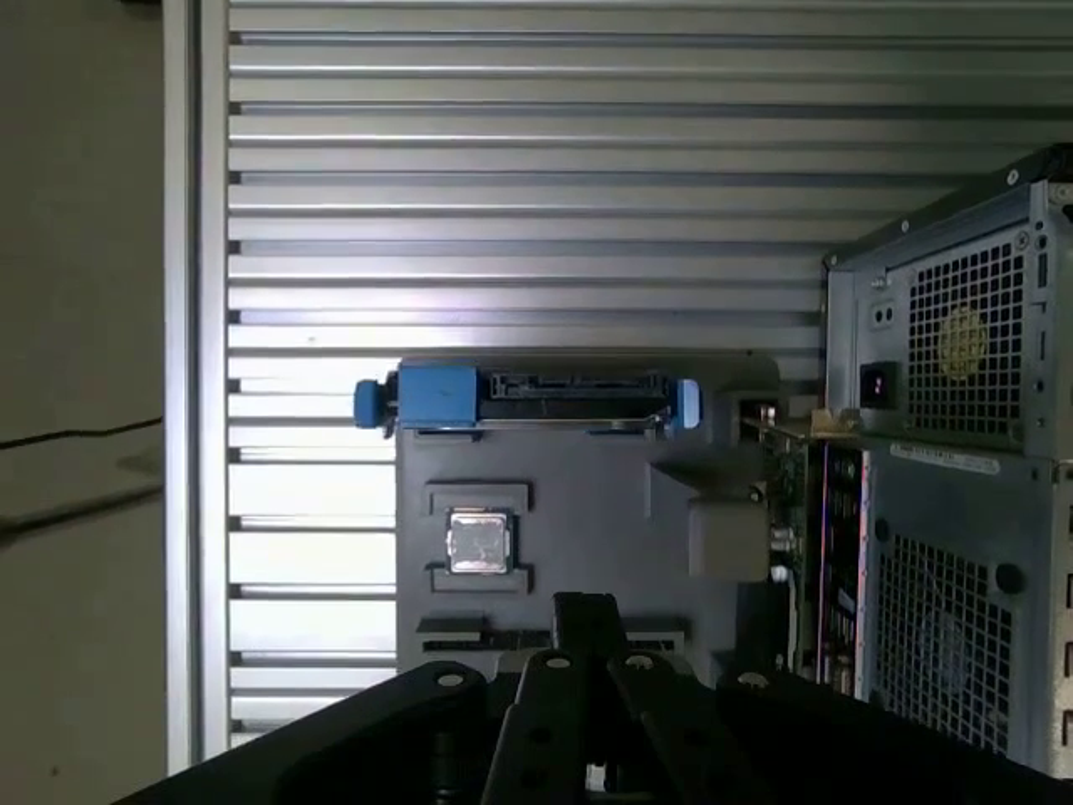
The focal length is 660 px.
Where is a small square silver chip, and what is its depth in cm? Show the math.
Position in the image: (478, 535)
Edges: (446, 542), (510, 542)
Size in pixels = 510 - 446 = 64 px
Real size: about 3.5 cm
Distance = focal length * real size / size in pixels = 660 * 3.5 / 64 = 36.1 cm
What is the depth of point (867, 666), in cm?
32.1
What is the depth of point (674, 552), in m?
0.373
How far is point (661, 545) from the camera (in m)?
0.373
